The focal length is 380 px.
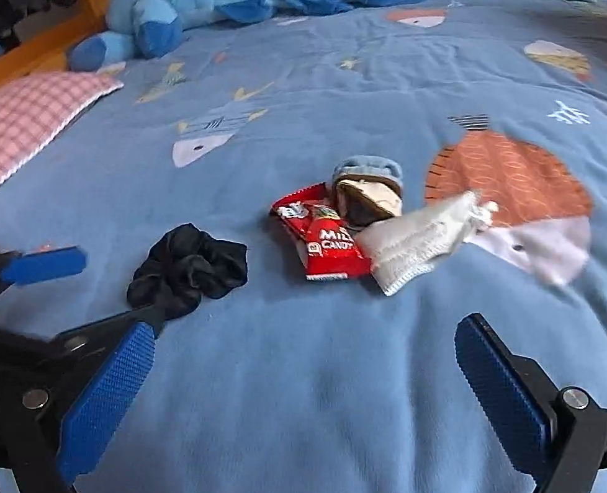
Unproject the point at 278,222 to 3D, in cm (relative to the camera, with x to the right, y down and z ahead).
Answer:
(-1.8, -1.8, 28.6)

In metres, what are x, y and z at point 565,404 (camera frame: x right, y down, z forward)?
(0.058, 0.037, 0.066)

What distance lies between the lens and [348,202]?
0.257 meters

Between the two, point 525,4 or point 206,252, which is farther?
point 525,4

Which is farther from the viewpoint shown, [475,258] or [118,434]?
[475,258]

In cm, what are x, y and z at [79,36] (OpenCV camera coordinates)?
(-75.3, -68.3, 96.6)

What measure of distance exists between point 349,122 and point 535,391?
14.05 inches

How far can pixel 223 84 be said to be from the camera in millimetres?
592

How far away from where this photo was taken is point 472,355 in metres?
0.105

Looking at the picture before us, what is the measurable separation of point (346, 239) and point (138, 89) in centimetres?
69.0

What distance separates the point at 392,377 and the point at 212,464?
101 millimetres

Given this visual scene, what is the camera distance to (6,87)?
1.951 ft

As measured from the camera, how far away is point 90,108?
26.72 inches

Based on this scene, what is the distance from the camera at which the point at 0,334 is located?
0.379ft

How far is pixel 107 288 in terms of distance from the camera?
27.3 cm

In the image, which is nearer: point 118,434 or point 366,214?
point 118,434

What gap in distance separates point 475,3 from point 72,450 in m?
0.977

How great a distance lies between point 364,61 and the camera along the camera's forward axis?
522 millimetres

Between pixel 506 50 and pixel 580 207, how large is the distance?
15.39 inches

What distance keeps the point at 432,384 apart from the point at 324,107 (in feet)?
1.145

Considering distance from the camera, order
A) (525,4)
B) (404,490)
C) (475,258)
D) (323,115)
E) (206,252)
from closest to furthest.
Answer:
1. (404,490)
2. (475,258)
3. (206,252)
4. (323,115)
5. (525,4)

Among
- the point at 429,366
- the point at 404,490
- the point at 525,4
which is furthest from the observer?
the point at 525,4

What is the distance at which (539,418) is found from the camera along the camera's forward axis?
66 mm
